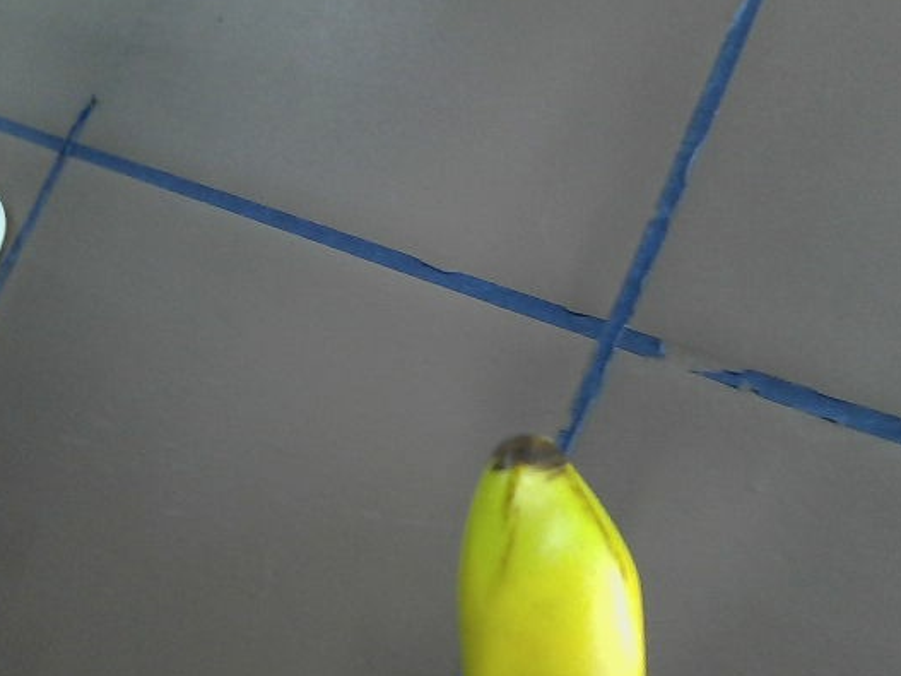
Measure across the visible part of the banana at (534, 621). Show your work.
Real size ≈ 2.7 cm
Edges: (461, 624), (642, 619)
Size in pixels = √((642 - 461)² + (624 - 619)²) = 181 px
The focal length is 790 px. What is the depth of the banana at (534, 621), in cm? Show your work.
Distance = focal length × real size / size in pixels = 790 × 2.7 / 181 = 11.8 cm
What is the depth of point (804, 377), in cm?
32.6
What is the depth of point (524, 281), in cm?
38.8
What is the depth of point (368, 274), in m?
0.426
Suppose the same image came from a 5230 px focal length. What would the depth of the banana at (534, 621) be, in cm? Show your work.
Distance = focal length × real size / size in pixels = 5230 × 2.7 / 181 = 78.0 cm
